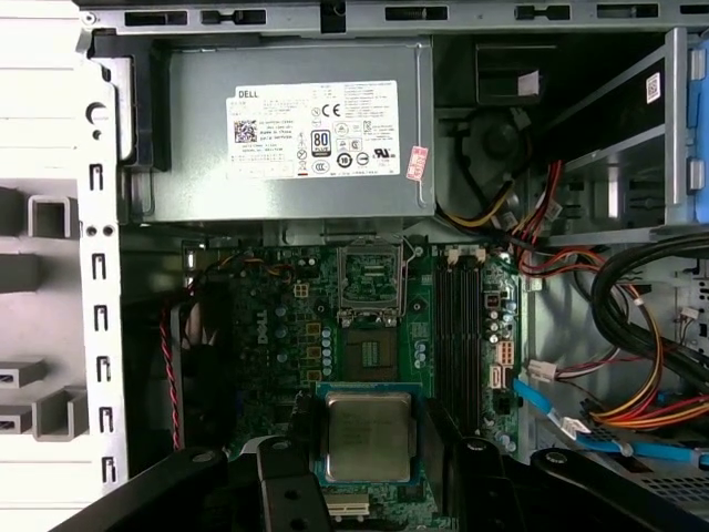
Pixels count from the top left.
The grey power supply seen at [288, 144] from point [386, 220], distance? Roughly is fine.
Around 59 millimeters

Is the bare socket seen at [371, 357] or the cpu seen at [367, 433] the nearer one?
The cpu

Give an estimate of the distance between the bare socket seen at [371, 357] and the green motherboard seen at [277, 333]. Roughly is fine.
Around 76 millimeters

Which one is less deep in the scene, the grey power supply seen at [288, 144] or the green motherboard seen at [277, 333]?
The grey power supply

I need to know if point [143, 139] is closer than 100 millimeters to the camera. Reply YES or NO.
NO

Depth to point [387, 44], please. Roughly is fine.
Around 197 millimeters

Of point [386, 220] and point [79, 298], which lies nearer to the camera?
Point [386, 220]

